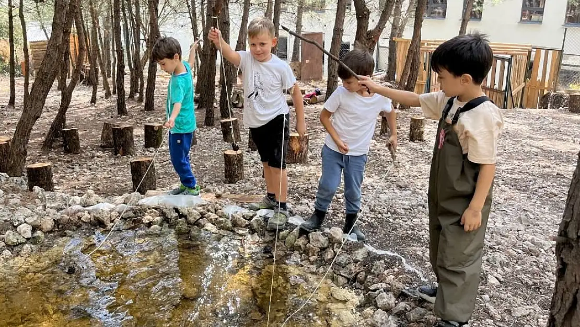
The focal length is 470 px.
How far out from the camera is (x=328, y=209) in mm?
4016

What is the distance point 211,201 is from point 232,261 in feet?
2.59

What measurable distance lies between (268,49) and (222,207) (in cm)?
139

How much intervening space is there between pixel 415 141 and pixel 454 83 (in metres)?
5.03

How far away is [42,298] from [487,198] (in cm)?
259

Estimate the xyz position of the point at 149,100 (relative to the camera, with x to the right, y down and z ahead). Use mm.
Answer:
(-2652, -1195, 8891)

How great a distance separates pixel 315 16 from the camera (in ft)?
63.7

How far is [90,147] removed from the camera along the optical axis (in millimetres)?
6371

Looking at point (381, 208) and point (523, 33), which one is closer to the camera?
point (381, 208)

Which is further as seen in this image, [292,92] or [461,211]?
[292,92]

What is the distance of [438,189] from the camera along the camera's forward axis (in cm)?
221

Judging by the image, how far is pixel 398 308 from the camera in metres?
2.63

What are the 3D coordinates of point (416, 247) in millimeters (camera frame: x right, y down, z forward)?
(906, 598, 3361)

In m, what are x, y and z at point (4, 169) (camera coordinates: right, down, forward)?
(-2.93, 0.06, 4.84)

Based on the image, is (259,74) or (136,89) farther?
(136,89)

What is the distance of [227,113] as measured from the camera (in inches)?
288

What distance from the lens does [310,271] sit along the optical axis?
3162 millimetres

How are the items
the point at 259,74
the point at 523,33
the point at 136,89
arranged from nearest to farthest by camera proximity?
the point at 259,74 < the point at 136,89 < the point at 523,33

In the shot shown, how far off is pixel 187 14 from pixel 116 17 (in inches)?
548

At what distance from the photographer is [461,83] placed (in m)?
2.02

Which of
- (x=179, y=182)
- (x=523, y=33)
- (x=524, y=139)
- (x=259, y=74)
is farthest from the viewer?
(x=523, y=33)

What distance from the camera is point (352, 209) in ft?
10.8

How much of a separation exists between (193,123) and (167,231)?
35.8 inches
